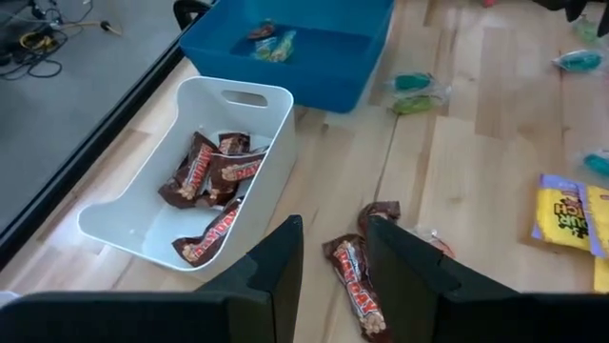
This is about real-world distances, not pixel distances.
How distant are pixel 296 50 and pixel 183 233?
317 mm

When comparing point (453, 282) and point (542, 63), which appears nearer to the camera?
point (453, 282)

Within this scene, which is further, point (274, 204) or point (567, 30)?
point (567, 30)

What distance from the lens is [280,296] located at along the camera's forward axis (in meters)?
0.064

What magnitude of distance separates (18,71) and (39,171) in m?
1.112

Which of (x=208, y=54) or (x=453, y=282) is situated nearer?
(x=453, y=282)

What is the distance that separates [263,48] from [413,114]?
247 mm

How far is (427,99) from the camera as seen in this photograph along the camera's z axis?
0.385 m

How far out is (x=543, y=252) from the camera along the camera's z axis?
0.270 metres

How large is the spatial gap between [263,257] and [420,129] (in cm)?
33.3

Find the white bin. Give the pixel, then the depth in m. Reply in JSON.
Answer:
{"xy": [143, 214], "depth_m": 0.318}

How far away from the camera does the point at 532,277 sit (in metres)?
0.260

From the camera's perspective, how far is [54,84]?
6.696ft

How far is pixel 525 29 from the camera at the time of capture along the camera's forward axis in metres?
0.441

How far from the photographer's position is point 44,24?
2.390m

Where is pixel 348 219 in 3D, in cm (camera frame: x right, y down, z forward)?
(4.2, 4.6, 31.2)

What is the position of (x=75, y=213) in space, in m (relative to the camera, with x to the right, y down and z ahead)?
(-0.272, 0.046, 0.358)

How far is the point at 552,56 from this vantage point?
40.4 centimetres

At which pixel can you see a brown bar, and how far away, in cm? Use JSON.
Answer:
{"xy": [360, 285], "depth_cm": 25.6}
